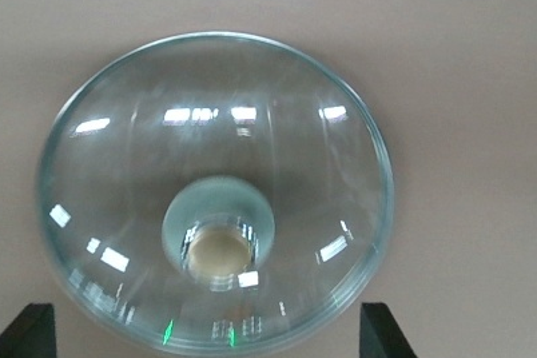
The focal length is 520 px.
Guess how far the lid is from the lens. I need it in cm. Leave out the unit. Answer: 31.9
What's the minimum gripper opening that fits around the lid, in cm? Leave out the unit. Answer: 22.8
